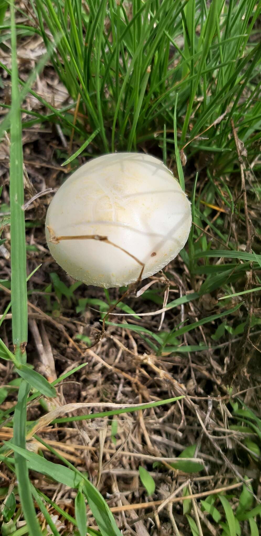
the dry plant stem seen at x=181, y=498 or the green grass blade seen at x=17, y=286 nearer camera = green grass blade
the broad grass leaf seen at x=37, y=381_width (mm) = 7
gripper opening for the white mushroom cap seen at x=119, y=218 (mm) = 76
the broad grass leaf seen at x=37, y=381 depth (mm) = 194
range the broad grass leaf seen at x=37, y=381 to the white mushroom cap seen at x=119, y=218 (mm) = 99
